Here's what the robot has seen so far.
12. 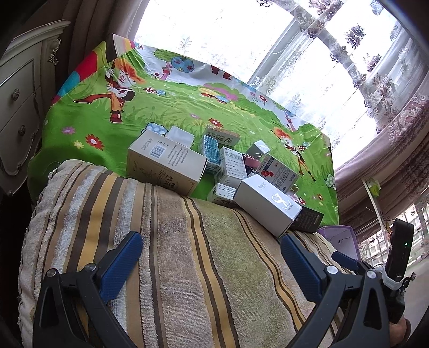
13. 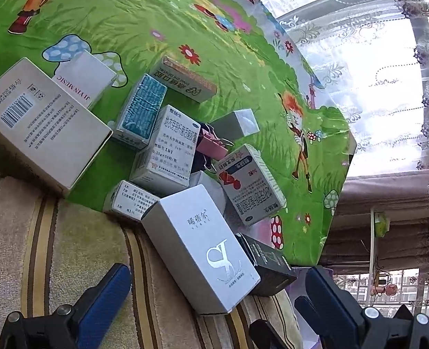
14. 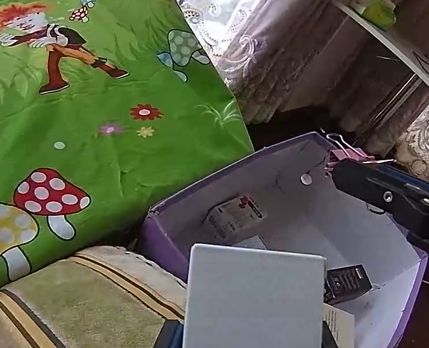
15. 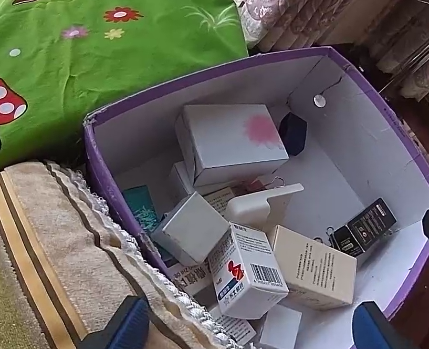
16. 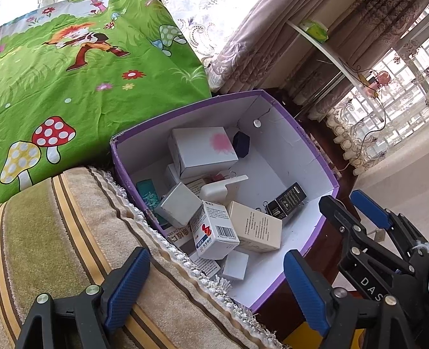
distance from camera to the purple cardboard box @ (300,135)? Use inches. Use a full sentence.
The camera sees the purple cardboard box @ (300,135) at a depth of 13.9 inches.
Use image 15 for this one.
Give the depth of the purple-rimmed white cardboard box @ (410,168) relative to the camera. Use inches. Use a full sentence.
From the lens, the purple-rimmed white cardboard box @ (410,168) is about 13.2 inches away.
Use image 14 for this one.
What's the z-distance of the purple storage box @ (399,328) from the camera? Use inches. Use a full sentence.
The distance from the camera to the purple storage box @ (399,328) comes out to 12.3 inches.
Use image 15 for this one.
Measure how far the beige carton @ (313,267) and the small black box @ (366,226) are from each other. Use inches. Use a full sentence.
distance from the beige carton @ (313,267) to the small black box @ (366,226) is roughly 4.2 inches
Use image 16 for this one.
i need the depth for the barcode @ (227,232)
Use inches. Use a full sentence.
The barcode @ (227,232) appears at a camera distance of 9.3 inches.
